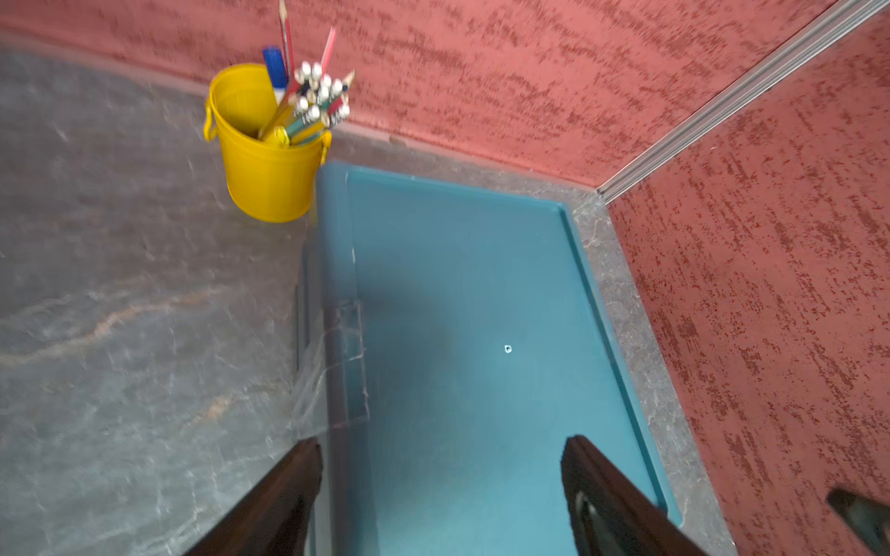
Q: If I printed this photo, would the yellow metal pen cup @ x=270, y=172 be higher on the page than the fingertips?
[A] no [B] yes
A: B
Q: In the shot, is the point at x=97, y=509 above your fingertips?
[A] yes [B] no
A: B
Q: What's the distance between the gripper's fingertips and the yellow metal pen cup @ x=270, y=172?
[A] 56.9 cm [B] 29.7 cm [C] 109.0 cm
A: B
